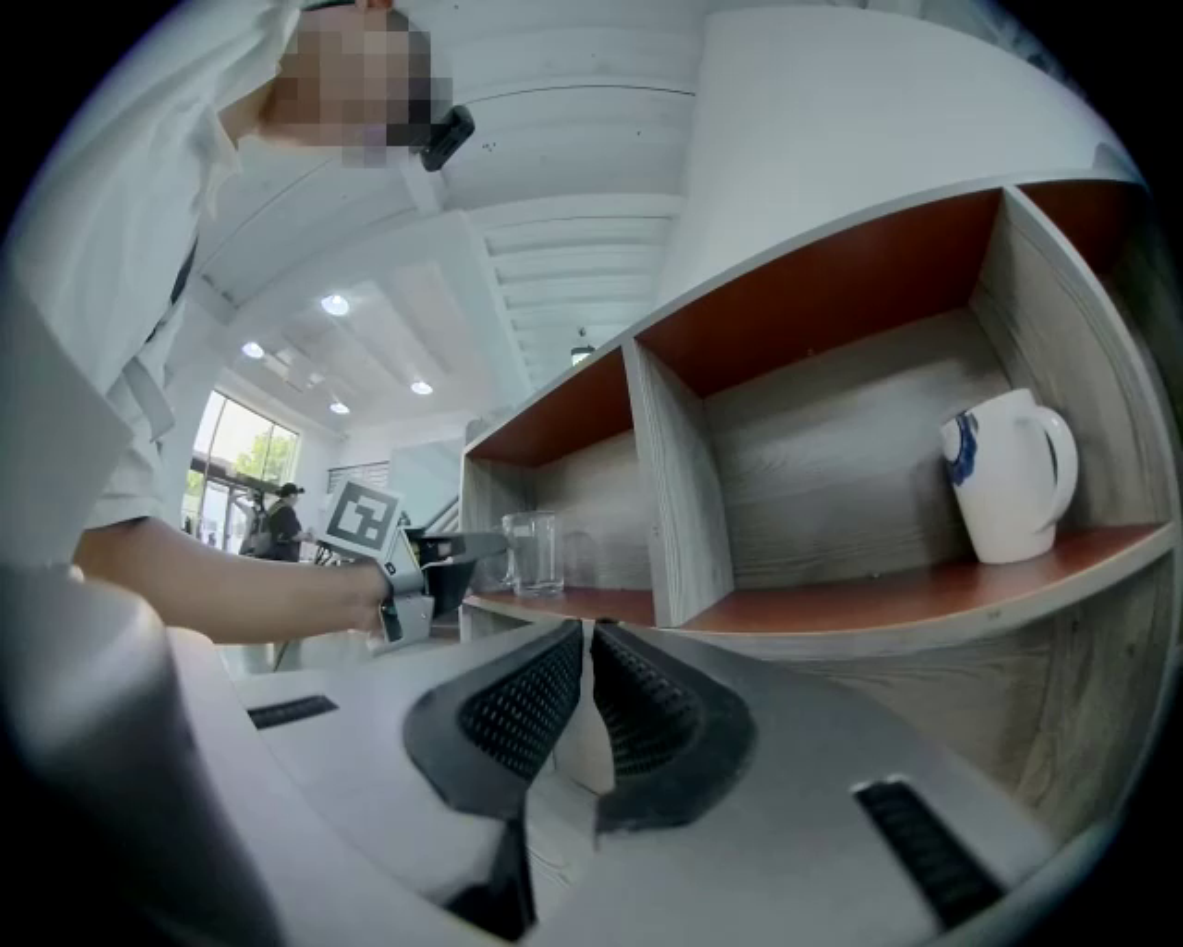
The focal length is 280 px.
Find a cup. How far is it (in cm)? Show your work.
Pixel: (527, 552)
Edges: (511, 554), (560, 551)
Size in the image = sqrt((560 - 511)^2 + (554 - 551)^2) = 49 px
Real size: about 6.2 cm
Distance from the camera = focal length * real size / size in the image = 280 * 6.2 / 49 = 35.4 cm
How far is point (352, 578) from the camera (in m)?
0.195
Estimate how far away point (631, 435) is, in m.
0.353
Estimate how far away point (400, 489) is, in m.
2.856
